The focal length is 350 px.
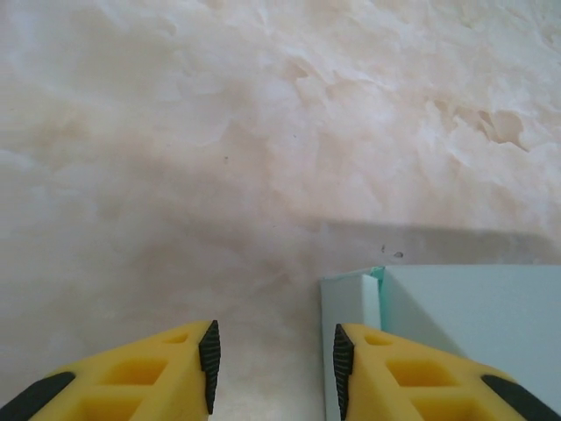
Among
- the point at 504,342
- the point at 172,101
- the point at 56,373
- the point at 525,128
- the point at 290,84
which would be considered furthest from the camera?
the point at 525,128

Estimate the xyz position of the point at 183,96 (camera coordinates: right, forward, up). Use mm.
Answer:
(-42, 158, 54)

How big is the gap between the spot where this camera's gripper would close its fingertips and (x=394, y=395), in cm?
4.2

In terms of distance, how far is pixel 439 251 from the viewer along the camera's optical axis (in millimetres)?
187

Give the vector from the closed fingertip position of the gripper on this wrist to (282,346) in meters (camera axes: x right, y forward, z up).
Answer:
(0.003, 0.054, -0.023)

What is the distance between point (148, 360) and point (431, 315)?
8.6cm

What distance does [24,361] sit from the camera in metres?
0.117

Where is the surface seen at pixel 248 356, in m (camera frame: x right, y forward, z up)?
(-0.011, 0.142, -0.059)

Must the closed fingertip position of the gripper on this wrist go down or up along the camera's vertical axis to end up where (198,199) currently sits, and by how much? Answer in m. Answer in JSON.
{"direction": "up", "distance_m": 0.040}

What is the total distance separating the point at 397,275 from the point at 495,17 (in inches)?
9.49

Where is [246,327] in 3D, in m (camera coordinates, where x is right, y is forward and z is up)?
(-0.012, 0.144, -0.048)

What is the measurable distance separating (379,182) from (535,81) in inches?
6.71

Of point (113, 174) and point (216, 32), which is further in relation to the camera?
point (216, 32)

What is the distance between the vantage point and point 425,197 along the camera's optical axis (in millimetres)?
192

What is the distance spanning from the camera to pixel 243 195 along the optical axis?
15.7cm

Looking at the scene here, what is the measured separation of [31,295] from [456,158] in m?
0.223

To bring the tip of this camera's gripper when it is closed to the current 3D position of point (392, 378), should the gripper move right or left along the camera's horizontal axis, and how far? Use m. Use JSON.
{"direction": "right", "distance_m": 0.021}

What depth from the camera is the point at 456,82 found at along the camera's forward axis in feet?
0.725

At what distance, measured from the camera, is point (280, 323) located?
0.490 feet

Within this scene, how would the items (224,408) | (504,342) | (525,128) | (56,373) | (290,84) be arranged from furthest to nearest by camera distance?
(525,128)
(290,84)
(224,408)
(504,342)
(56,373)

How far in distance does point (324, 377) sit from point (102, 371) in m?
0.110

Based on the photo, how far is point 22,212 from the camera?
0.416 feet

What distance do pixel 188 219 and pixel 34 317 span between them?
0.213ft

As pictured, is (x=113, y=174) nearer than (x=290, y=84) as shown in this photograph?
Yes

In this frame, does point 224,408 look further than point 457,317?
Yes

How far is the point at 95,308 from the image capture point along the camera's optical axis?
12.8 cm

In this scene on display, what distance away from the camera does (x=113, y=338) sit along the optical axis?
0.128 metres
